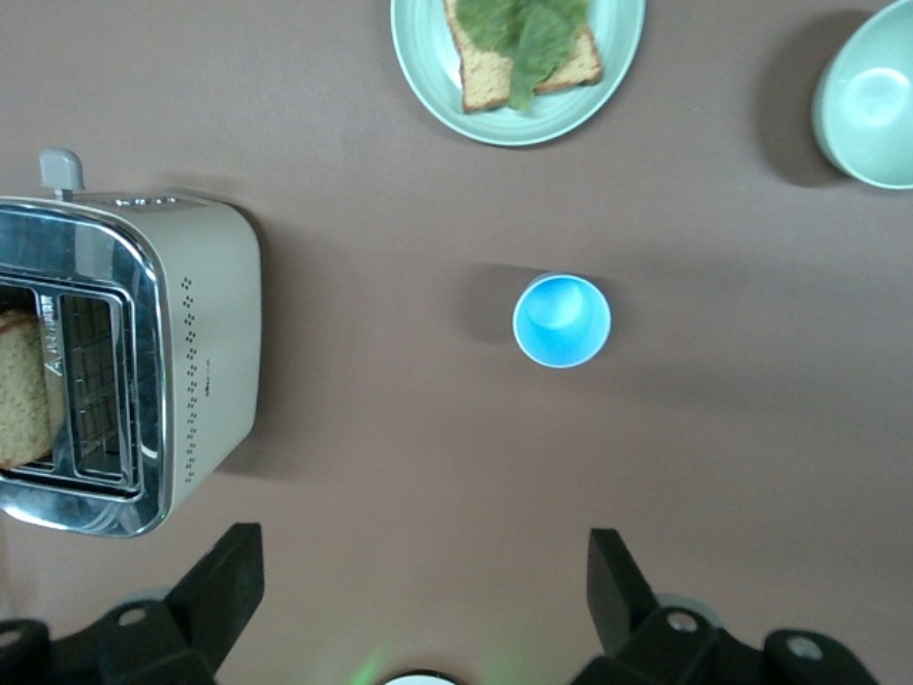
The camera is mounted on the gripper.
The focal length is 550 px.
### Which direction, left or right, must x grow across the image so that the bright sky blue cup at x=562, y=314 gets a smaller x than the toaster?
left

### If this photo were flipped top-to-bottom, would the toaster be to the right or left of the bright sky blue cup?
left

